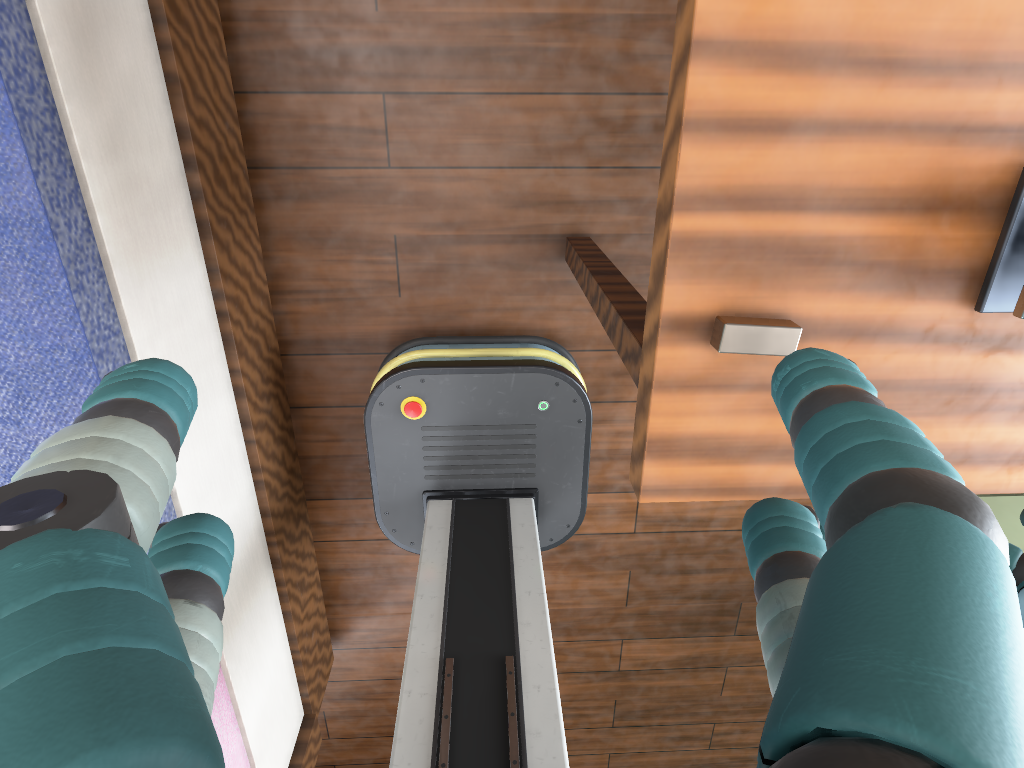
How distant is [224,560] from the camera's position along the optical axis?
12.2 cm

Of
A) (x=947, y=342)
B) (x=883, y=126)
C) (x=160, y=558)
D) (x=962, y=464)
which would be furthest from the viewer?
(x=962, y=464)

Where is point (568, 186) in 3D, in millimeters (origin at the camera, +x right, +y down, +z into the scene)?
(113, -396, 1164)

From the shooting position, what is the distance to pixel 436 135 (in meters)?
1.115

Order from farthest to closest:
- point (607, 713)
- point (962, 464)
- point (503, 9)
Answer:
point (607, 713) → point (503, 9) → point (962, 464)

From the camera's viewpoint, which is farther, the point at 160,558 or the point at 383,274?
the point at 383,274

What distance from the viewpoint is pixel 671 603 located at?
1.650m

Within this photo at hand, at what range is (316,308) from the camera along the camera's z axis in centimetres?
124.7

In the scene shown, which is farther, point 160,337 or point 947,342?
point 160,337

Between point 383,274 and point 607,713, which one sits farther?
point 607,713

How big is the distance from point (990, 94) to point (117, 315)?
2.970 feet

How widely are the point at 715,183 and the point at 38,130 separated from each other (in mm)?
693

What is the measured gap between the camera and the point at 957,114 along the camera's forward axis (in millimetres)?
391

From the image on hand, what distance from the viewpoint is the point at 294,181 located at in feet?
3.734

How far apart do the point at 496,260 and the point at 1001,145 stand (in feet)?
2.968

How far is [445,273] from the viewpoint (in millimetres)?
1227

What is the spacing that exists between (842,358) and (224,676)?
1196mm

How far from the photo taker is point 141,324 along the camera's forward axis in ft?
2.559

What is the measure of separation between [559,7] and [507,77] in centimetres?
14.5

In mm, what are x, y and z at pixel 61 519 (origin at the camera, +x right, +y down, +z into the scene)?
(-51, 15, 65)

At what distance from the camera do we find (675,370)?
18.15 inches

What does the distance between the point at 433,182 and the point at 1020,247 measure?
0.946 metres

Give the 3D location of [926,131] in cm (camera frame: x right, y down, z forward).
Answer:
(28.1, -17.1, 39.4)
